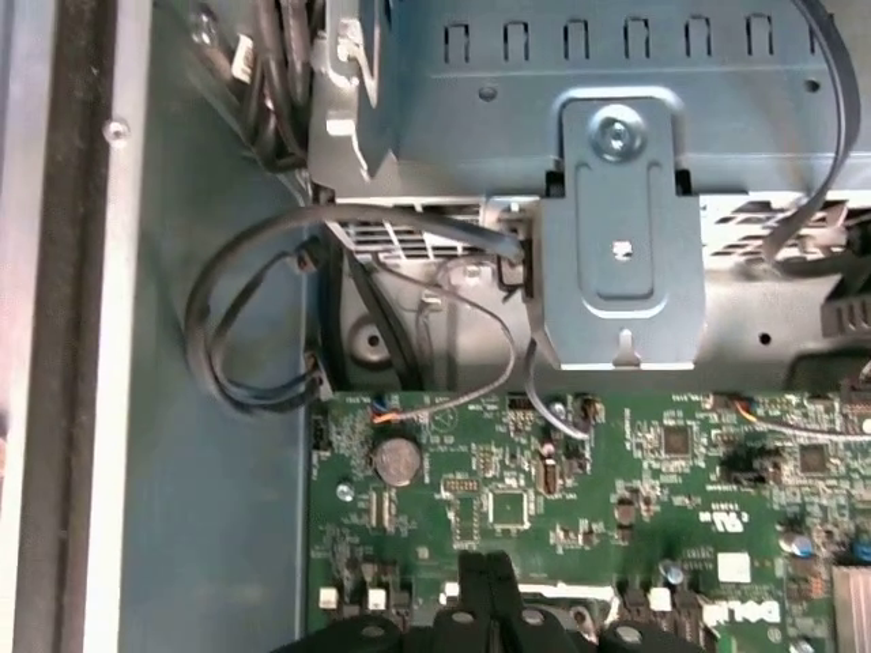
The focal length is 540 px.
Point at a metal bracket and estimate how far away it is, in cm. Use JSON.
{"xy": [618, 302], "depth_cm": 16.0}
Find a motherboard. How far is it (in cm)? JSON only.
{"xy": [694, 520], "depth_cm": 23.2}
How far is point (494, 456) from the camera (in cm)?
23.9
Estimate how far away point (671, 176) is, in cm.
16.3
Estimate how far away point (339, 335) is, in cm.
26.1
